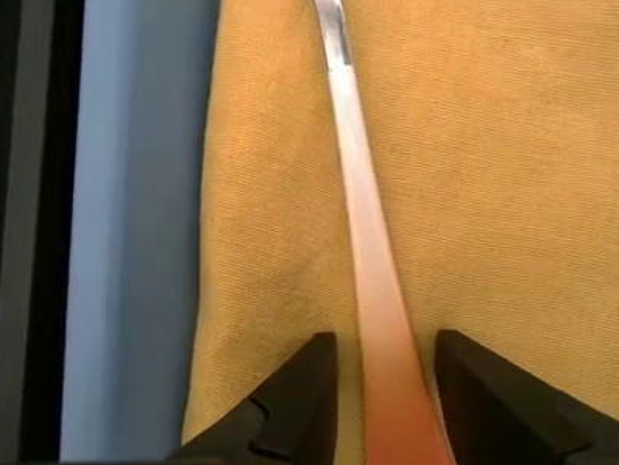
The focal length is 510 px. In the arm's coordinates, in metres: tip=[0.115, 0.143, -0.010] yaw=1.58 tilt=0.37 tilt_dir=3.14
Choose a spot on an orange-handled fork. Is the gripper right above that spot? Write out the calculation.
Orange-handled fork: pixel (370, 303)
Going straight down, the gripper lands at: (381, 347)
Gap right in the picture ≈ -0.003 m
Gap up in the picture ≈ 0.010 m
Picture right, in the arm's axes = (cos(yaw), sin(yaw)) = (cos(1.58), sin(1.58)) = (-0.009, 1.000)
Picture up, in the arm's axes = (-sin(yaw), cos(yaw)) = (-1.000, -0.009)
Move = gap right × picture right + gap up × picture up = -0.003 × (-0.009, 1.000) + 0.010 × (-1.000, -0.009) = (-0.010, -0.003) m
Target = tip + move = (0.115, 0.143) + (-0.010, -0.003) = (0.105, 0.140) m
Distance to move = √((-0.010)² + (-0.003)²) = 0.010 m
Lined up (within 0.02 m)? 0.010 < 0.02, so yes
